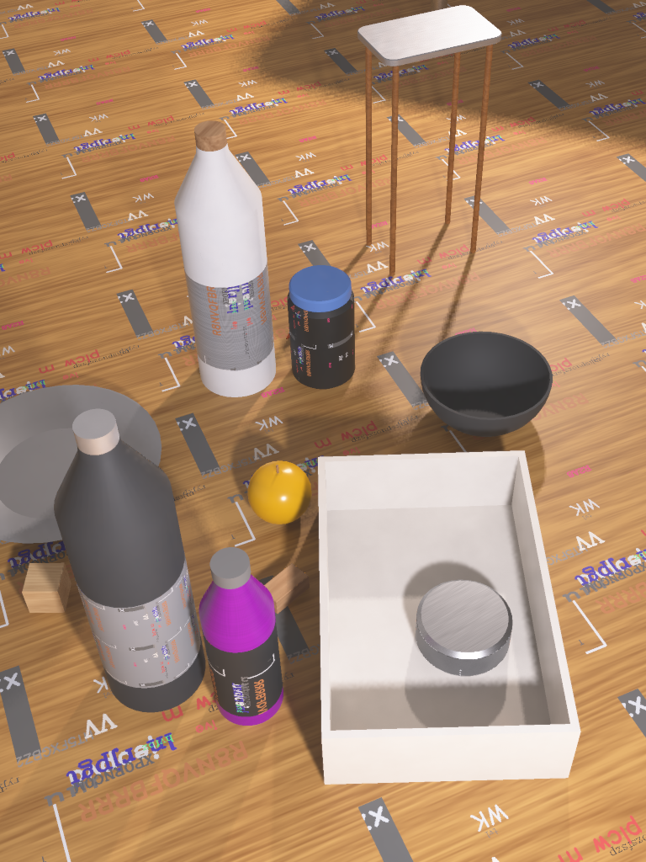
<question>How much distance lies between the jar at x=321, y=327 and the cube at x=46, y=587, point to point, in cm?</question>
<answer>39 centimeters</answer>
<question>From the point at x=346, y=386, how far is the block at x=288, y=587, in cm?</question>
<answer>30 centimeters</answer>
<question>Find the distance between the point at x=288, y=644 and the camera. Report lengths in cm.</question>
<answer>98 centimeters</answer>
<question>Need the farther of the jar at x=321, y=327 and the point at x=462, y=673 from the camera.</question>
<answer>the jar at x=321, y=327</answer>
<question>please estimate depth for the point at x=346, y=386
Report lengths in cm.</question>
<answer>123 centimeters</answer>
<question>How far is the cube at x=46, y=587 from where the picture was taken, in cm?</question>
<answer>100 centimeters</answer>
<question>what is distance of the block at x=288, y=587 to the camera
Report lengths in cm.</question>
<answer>101 centimeters</answer>
